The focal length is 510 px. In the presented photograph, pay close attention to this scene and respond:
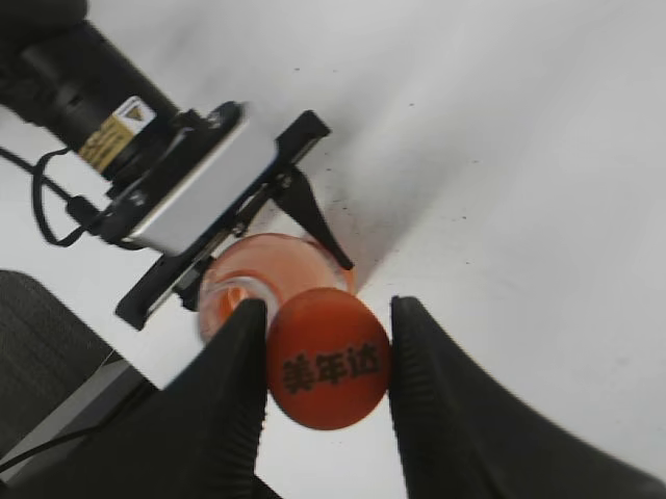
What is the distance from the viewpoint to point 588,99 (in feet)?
1.27

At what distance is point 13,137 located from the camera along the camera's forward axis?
0.43 metres

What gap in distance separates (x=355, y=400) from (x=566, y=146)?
1.122 ft

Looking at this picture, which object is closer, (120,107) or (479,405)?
(479,405)

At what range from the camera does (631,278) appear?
0.38 m

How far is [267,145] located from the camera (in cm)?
22.5

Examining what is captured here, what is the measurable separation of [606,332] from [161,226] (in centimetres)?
32.9

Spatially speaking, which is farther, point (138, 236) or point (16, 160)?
point (16, 160)

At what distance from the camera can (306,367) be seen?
4.36 inches

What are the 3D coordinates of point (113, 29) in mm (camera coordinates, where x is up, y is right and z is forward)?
(171, -187, 435)

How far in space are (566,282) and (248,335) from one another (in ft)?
1.14

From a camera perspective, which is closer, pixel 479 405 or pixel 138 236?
pixel 479 405

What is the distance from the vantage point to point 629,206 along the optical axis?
1.254ft

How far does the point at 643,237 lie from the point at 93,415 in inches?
30.46

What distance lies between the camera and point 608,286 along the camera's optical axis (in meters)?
0.38

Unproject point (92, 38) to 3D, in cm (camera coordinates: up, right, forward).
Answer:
(9.8, -12.4, 26.2)

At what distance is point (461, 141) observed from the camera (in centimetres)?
39.9

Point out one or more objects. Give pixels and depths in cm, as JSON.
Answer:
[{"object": "cap", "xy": [328, 357], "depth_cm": 11.0}]
